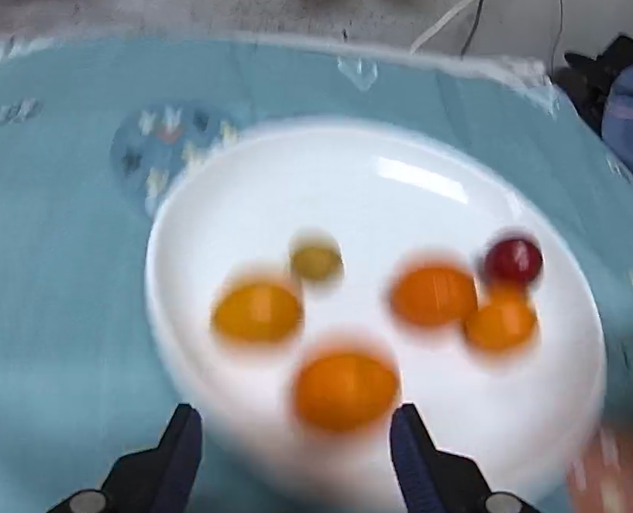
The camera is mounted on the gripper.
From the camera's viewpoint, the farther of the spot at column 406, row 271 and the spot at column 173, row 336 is the spot at column 406, row 271.
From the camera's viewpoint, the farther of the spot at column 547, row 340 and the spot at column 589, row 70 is the spot at column 589, row 70.
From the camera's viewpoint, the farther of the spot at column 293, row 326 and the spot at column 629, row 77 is the spot at column 629, row 77.
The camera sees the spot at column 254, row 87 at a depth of 38.1 cm.
